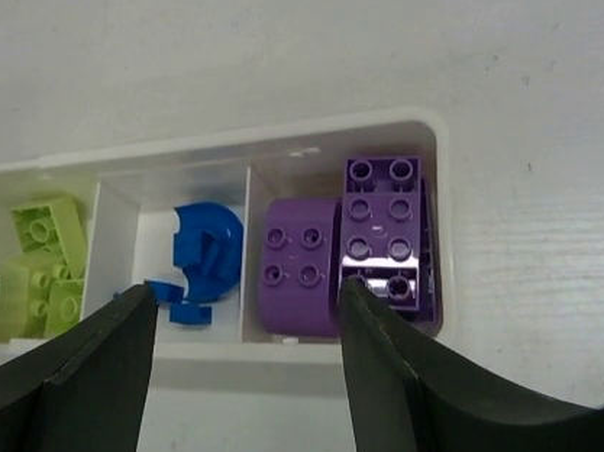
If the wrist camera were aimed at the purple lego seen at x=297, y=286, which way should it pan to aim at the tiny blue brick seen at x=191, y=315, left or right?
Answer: Left
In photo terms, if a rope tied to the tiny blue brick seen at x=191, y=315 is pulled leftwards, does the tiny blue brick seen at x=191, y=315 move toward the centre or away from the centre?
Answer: Away from the centre
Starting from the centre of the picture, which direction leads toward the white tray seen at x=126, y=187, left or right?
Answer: Left
